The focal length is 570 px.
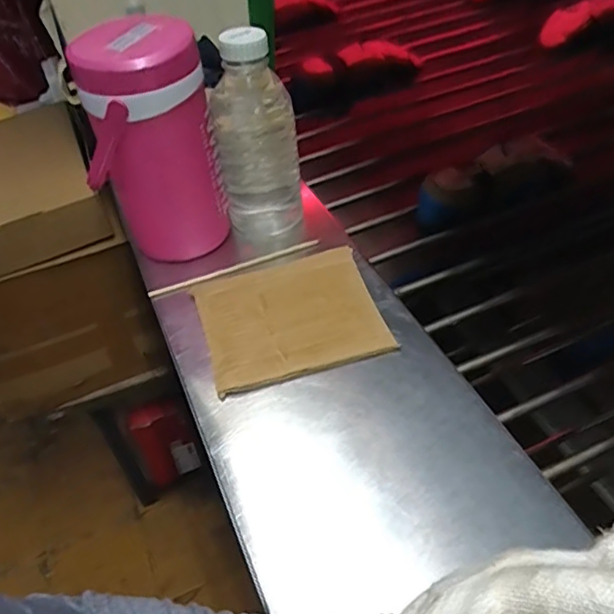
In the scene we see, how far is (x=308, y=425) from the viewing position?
1.643 ft

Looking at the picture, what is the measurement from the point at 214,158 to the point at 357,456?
35.0 cm

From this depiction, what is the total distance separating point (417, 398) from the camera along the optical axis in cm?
51.3

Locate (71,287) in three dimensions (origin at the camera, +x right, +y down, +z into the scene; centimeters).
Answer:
(-35.2, -2.9, 85.7)

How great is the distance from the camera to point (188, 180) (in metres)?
0.616

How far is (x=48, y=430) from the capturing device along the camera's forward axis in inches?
58.71

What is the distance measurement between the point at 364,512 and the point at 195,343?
236 millimetres

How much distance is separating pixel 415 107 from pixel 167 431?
0.784 meters

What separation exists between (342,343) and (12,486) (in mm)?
1217

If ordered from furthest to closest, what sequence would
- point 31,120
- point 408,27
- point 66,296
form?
point 408,27 > point 31,120 > point 66,296

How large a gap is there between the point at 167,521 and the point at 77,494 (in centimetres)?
24.3

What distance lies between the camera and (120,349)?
0.982 m

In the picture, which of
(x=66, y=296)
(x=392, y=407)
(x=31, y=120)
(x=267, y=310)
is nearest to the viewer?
(x=392, y=407)

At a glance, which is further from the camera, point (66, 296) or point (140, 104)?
point (66, 296)

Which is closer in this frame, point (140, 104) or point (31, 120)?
point (140, 104)

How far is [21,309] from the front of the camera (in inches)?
33.56

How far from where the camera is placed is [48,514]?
1352 millimetres

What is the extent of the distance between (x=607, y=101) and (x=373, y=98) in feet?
1.359

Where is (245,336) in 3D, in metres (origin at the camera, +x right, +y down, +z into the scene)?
(-0.061, 0.029, 0.570)

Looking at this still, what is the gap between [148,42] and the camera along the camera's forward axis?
533mm

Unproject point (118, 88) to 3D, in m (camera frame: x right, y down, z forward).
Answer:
(-0.167, -0.192, 0.507)

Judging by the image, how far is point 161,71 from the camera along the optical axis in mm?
512

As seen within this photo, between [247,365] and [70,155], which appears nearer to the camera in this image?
[247,365]
